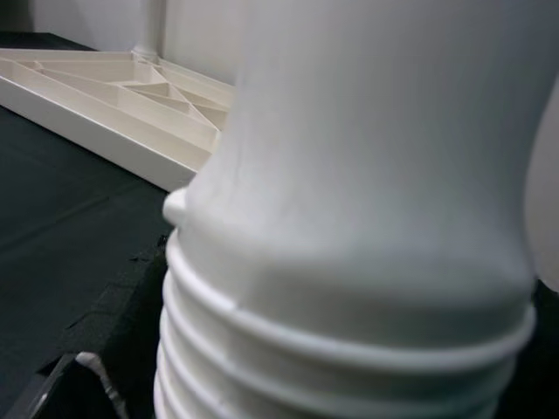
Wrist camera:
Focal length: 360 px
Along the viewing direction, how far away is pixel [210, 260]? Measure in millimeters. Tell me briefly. Depth: 61 mm.
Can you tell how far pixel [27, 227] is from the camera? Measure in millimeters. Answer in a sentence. I'd estimate 255 mm.
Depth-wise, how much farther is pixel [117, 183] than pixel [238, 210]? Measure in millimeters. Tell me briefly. 278 mm farther.
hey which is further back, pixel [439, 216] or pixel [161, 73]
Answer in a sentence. It's pixel [161, 73].
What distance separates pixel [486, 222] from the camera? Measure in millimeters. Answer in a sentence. The camera is 77 mm from pixel [486, 222].
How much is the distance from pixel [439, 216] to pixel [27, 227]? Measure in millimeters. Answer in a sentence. The distance is about 288 mm.
